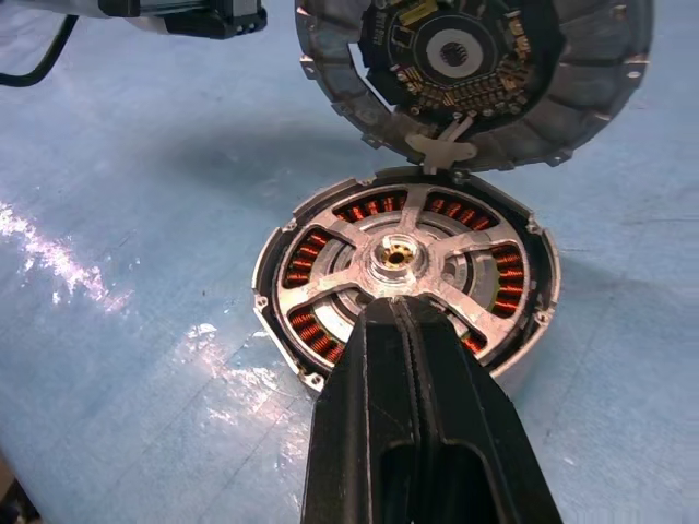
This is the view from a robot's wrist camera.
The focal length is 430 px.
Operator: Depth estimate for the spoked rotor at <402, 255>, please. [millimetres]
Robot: 141
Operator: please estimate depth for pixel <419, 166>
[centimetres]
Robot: 16.4
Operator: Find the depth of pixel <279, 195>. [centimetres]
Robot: 22.3
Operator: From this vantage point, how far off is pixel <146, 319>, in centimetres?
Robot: 18.6
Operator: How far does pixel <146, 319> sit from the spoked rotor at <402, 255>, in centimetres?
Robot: 11.6
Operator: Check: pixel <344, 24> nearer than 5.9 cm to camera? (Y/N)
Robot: N
